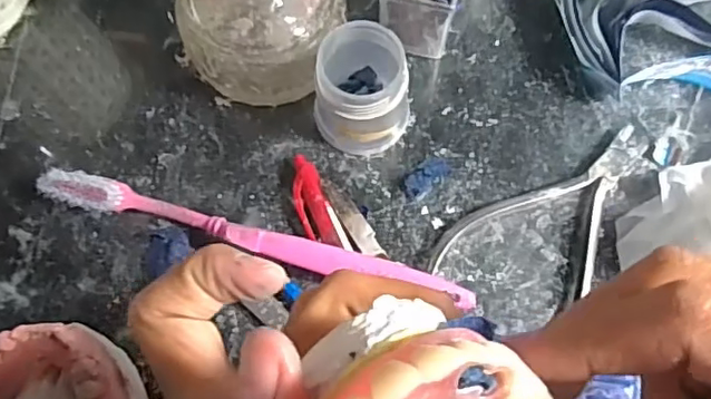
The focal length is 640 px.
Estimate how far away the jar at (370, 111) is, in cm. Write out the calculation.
Edge pixels: (362, 20), (362, 156)
True size across the view ≈ 6.1 cm
Apparent size = 156 - 20 = 136 px
Distance from the camera = focal length * true size / apparent size = 640 * 6.1 / 136 = 28.7 cm
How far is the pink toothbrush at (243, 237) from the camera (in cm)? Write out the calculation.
Edge pixels: (38, 176), (475, 298)
True size across the view ≈ 19.9 cm
Apparent size = sqrt((475 - 38)^2 + (298 - 176)^2) = 454 px
Distance from the camera = focal length * true size / apparent size = 640 * 19.9 / 454 = 28.1 cm
